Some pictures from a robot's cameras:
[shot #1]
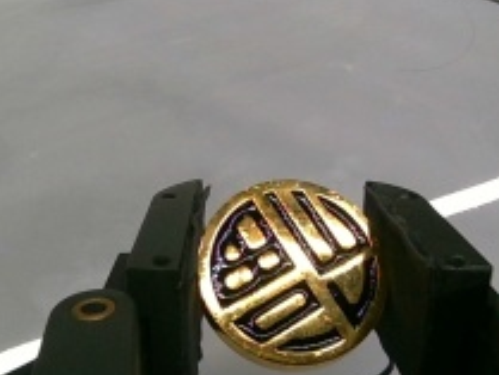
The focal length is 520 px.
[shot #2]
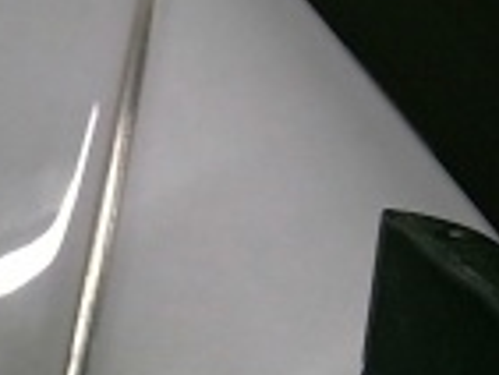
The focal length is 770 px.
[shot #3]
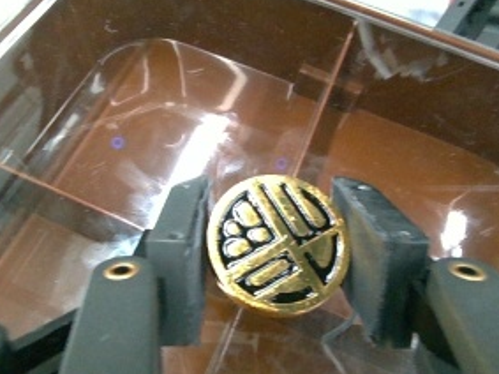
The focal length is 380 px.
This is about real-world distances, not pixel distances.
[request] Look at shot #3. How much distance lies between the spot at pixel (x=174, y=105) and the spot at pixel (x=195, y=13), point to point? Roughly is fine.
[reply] 5 cm
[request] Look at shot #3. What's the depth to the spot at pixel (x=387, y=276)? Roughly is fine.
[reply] 8 cm
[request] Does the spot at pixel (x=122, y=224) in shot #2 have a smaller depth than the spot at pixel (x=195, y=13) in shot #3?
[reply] Yes
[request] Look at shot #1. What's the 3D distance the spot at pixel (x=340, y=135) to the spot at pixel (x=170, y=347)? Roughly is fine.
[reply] 13 cm
